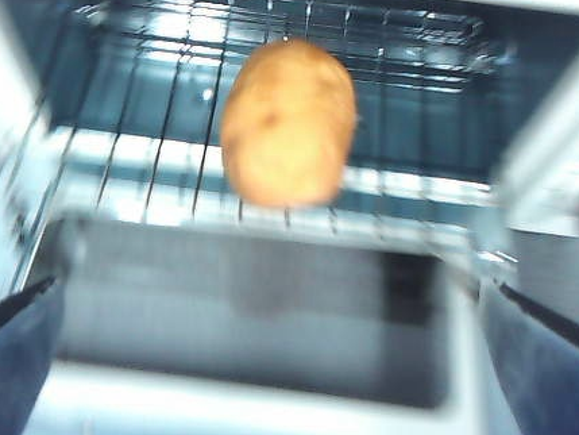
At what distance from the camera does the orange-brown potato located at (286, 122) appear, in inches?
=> 10.1
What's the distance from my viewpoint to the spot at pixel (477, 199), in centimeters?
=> 34.8
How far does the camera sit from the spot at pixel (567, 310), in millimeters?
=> 379
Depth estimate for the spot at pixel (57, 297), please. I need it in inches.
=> 4.0
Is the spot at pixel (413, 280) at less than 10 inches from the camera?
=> no
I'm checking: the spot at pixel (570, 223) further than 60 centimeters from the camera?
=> no
